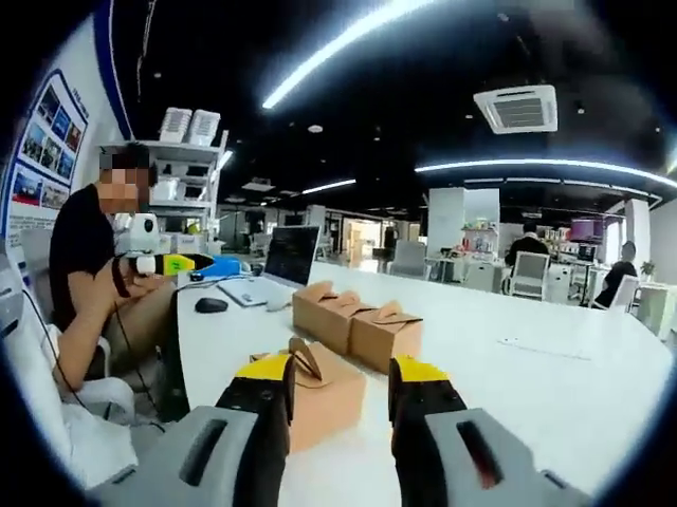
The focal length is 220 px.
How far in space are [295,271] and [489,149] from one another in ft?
12.06

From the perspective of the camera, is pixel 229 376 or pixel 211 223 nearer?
pixel 229 376

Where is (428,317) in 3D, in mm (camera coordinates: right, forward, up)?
(262, 616, -190)

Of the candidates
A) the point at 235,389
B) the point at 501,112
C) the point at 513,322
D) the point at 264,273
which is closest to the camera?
the point at 235,389

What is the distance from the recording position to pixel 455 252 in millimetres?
3445

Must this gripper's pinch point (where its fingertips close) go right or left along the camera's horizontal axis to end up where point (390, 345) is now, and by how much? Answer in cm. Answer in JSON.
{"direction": "right", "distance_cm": 6.6}

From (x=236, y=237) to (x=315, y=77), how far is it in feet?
15.70

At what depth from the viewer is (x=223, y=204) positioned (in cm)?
553.7

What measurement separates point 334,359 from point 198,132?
2.43 metres

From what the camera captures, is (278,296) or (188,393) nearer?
(188,393)

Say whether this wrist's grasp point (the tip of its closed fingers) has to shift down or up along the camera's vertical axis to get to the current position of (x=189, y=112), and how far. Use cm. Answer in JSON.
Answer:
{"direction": "up", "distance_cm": 150.2}

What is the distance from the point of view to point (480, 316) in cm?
60.2

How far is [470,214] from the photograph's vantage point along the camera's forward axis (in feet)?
11.84

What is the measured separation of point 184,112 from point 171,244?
4.442 feet

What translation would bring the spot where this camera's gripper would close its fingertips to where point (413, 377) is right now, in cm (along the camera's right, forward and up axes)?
(1.9, -4.6, 0.3)

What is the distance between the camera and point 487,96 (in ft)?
4.57

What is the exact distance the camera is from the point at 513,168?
325.0cm

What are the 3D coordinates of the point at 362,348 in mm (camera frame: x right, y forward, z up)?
(36, 369, -166)

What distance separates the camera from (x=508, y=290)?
2.15m

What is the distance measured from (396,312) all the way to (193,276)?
36.34 inches

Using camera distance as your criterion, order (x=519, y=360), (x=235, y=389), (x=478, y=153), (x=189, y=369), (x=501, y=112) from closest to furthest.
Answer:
(x=235, y=389)
(x=189, y=369)
(x=519, y=360)
(x=501, y=112)
(x=478, y=153)

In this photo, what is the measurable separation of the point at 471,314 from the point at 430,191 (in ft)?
17.53

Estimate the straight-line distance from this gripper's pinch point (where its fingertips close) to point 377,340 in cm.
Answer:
24.0

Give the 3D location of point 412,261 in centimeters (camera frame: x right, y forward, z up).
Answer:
(99.1, 303.8, -9.8)

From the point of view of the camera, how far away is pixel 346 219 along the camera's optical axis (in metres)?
5.48

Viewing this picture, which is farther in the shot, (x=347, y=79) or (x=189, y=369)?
(x=347, y=79)

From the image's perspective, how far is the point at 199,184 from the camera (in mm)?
2904
